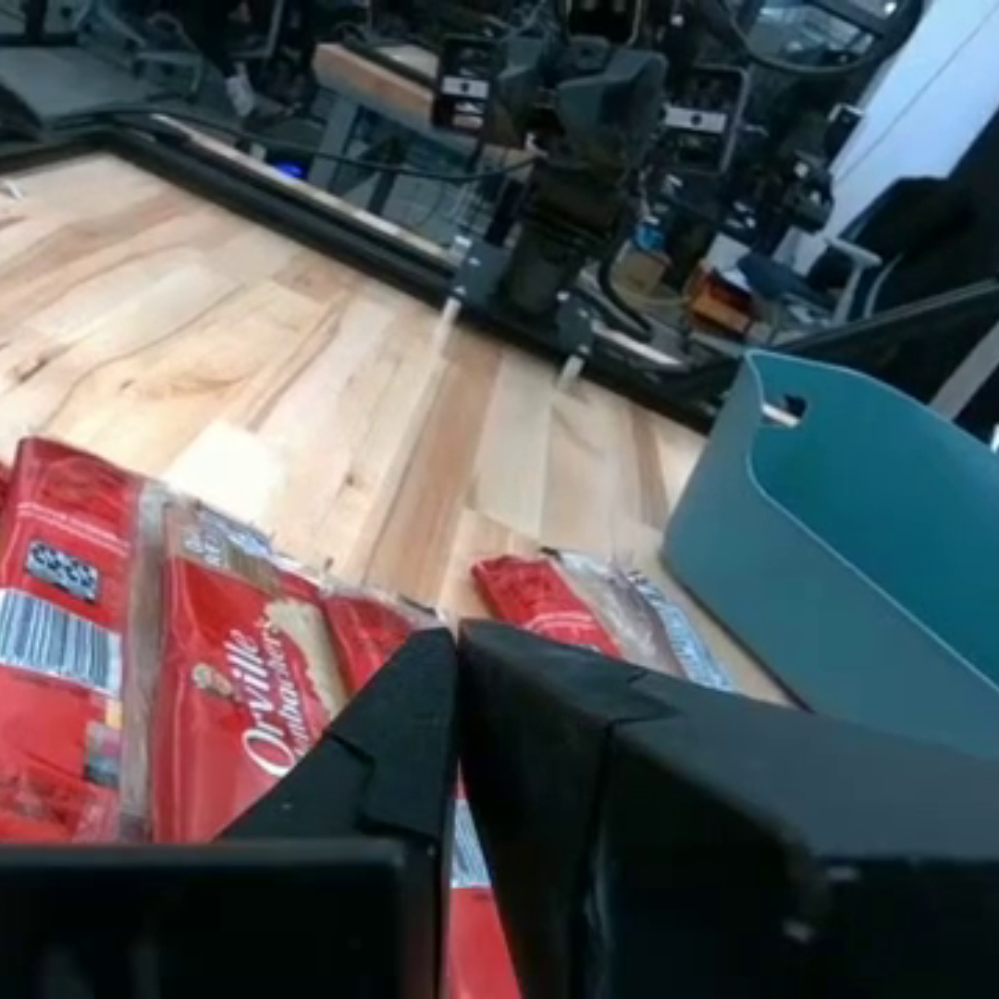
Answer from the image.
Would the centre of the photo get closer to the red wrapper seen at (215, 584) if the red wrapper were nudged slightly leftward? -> no
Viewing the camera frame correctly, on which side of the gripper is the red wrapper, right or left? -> left
